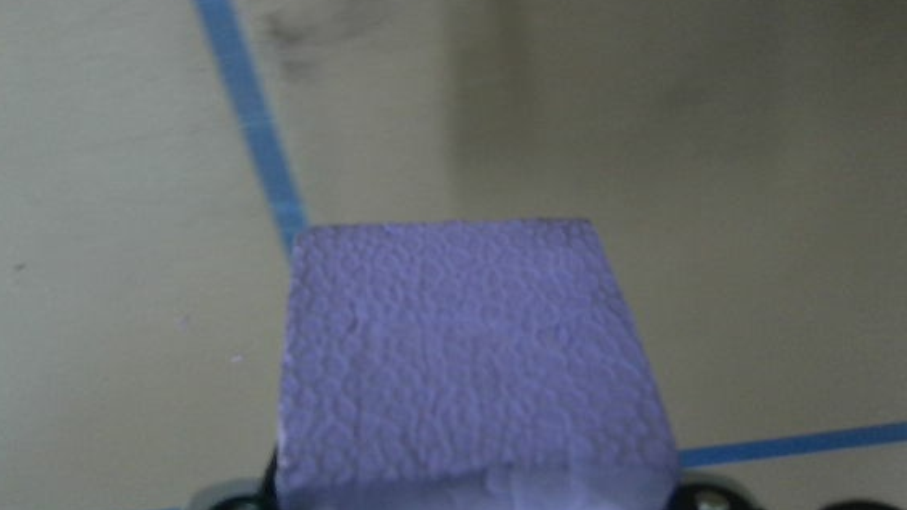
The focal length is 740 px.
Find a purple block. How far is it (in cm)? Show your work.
Location: (468, 390)
Edge pixels: (282, 381), (652, 381)
Size in pixels = 652 - 282 = 370 px
Real size ≈ 5.9 cm
Depth = focal length × real size / size in pixels = 740 × 5.9 / 370 = 11.8 cm
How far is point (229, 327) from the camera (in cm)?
25.5
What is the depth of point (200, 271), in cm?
24.4
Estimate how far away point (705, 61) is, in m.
0.204
